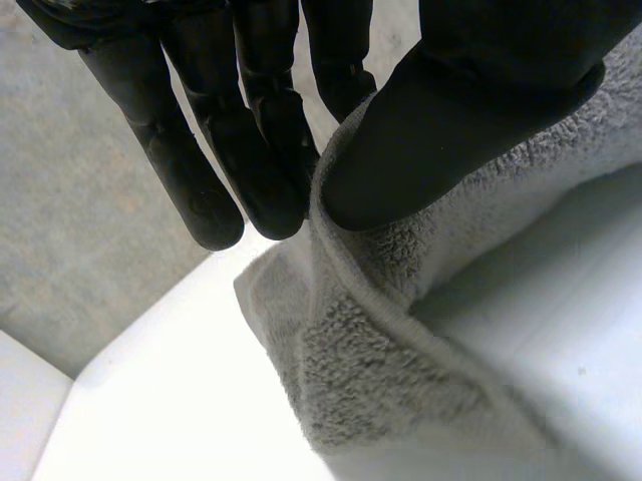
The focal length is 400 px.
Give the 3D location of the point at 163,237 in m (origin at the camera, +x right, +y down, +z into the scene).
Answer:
(-0.254, -0.009, 0.629)

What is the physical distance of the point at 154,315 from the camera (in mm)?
596

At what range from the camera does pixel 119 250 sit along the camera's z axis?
0.61m

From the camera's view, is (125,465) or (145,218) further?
(145,218)

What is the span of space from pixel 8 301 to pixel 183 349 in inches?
13.50

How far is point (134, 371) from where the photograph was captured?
0.47 meters

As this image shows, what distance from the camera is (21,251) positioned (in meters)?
0.57

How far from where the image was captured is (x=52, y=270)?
0.58 meters

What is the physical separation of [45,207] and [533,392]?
25.35 inches

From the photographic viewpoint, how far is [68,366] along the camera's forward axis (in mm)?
616

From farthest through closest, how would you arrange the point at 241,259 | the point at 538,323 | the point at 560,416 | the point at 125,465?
the point at 241,259 → the point at 125,465 → the point at 538,323 → the point at 560,416

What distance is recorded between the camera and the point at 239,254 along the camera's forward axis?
0.56 m

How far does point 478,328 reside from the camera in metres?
0.19

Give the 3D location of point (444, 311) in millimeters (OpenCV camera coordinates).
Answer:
(66, 36, 210)

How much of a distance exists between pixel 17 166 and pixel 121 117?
0.507 ft

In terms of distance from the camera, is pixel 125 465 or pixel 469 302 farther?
pixel 125 465

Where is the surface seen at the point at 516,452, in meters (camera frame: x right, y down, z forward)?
(0.069, 0.075, 0.139)

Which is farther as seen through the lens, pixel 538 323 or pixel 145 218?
pixel 145 218

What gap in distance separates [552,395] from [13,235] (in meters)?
0.67

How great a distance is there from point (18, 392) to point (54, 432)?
0.244 ft

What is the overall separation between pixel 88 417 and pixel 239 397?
285mm

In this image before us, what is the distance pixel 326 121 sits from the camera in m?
0.68

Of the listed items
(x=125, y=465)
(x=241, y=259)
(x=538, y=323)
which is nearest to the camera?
(x=538, y=323)
